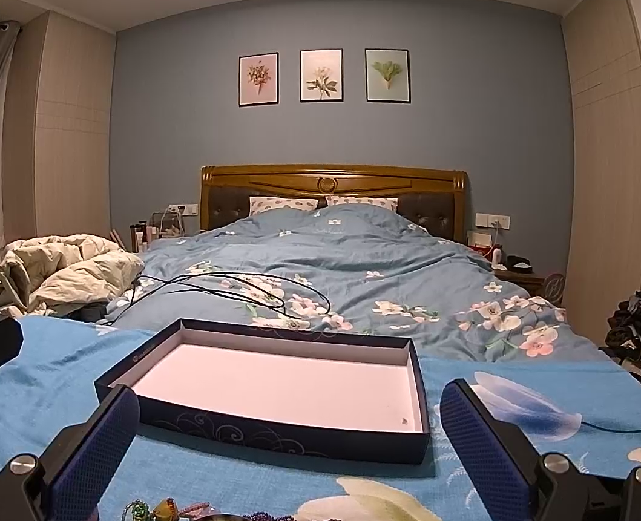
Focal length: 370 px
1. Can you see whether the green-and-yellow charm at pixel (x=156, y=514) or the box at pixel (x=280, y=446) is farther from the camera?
the box
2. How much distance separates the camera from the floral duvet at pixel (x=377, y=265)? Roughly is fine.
1.4 meters
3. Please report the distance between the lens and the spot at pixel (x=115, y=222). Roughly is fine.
2.8 meters
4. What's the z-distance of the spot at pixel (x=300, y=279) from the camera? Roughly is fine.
1.1 meters
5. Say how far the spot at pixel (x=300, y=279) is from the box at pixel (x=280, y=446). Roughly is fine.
0.9 meters
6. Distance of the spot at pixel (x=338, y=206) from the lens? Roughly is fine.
2.2 meters
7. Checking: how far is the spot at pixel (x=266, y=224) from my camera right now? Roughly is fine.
2.1 meters
